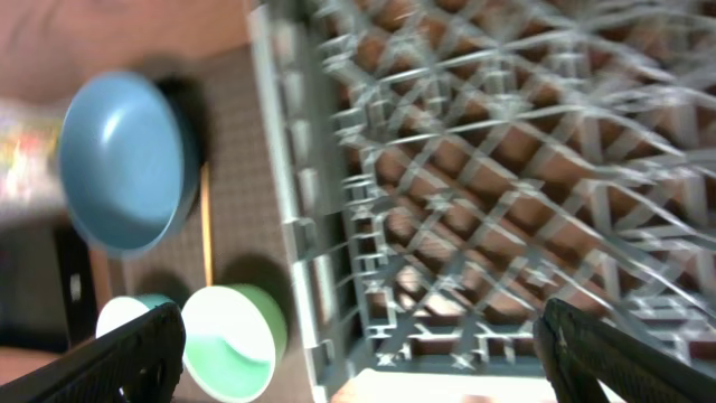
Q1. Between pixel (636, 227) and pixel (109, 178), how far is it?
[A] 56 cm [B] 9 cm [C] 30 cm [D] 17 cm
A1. A

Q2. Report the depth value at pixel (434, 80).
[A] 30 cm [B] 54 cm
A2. A

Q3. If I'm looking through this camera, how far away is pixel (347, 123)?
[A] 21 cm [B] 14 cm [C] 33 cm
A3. C

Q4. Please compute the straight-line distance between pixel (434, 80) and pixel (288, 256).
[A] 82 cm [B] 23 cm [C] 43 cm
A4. B

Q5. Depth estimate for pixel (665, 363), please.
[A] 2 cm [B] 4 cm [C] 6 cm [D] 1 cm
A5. C

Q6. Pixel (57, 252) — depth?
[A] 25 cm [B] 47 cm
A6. B

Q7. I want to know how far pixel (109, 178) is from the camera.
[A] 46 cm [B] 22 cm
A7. A

